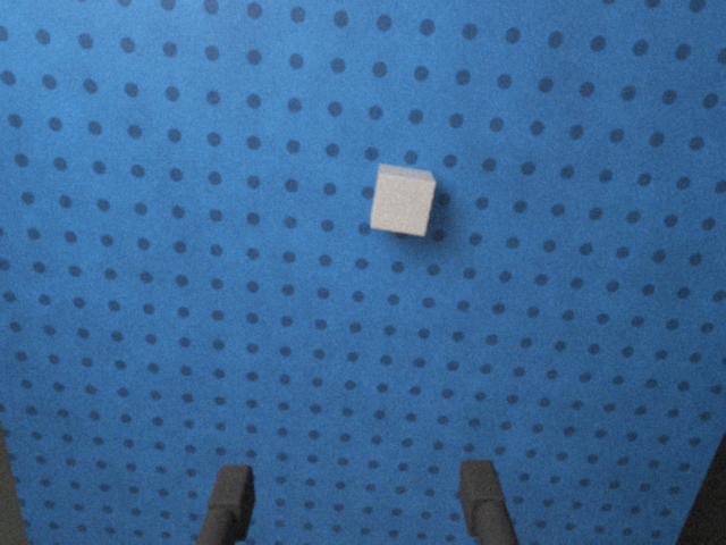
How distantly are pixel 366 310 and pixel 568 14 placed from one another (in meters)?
0.300

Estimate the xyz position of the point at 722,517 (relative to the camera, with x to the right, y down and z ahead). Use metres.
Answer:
(0.504, 0.343, 0.723)

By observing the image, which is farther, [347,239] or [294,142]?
[347,239]

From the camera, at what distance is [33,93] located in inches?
16.85

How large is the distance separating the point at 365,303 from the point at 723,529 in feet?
2.095

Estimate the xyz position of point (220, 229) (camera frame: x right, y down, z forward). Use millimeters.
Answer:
(-130, -39, 470)

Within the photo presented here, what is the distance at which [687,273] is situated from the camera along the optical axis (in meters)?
0.476

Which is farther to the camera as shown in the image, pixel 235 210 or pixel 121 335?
pixel 121 335

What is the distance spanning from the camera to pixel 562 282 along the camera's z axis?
482 millimetres

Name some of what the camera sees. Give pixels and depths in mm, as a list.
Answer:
- cube (402, 200): 410 mm

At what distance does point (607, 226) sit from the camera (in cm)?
46.1

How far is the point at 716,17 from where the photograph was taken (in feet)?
1.298

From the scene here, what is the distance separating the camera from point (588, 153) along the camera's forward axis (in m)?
0.437

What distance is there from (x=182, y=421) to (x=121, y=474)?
108 mm

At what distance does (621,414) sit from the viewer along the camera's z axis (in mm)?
538

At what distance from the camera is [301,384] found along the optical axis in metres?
0.532

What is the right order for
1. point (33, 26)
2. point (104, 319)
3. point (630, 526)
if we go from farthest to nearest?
point (630, 526) → point (104, 319) → point (33, 26)

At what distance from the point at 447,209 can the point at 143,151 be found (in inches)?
10.60
